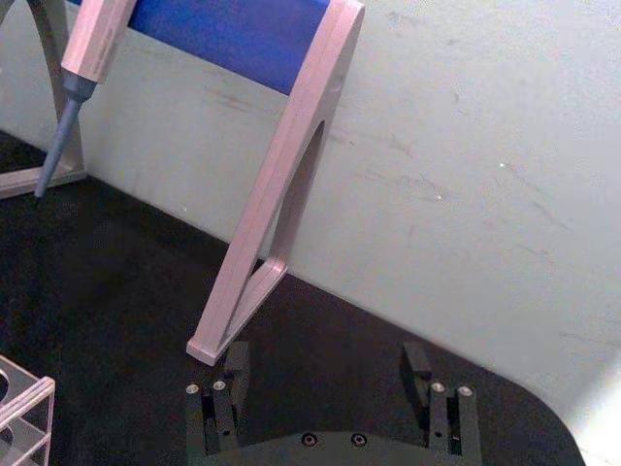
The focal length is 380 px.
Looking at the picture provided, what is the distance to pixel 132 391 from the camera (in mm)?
256

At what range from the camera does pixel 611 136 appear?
0.324 meters

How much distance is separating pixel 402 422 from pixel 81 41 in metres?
0.372

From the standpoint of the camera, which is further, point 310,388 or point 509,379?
point 509,379

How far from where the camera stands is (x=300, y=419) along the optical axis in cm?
28.2

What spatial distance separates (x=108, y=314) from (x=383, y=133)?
0.963 ft

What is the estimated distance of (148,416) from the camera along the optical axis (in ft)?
0.807

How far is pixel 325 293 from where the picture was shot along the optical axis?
438 millimetres

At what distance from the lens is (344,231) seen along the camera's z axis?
1.373 ft

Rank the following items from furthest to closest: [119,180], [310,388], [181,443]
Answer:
1. [119,180]
2. [310,388]
3. [181,443]

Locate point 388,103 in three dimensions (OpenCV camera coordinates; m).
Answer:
(0.077, -0.124, 0.363)

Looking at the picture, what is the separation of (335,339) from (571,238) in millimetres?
244

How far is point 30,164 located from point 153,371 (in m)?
0.344

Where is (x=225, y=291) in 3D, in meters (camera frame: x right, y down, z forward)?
(-0.061, 0.043, 0.284)

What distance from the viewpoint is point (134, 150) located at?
1.514 feet

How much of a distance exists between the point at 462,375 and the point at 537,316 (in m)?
0.098

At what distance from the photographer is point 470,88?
34.0 centimetres

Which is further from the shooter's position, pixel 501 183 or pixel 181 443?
pixel 501 183

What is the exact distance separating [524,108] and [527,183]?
0.069m

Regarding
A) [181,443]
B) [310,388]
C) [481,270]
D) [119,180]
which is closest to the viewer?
[181,443]

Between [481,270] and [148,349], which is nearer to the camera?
[148,349]

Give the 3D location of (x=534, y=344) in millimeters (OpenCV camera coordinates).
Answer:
(240, 118, 402)

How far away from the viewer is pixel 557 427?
0.374m
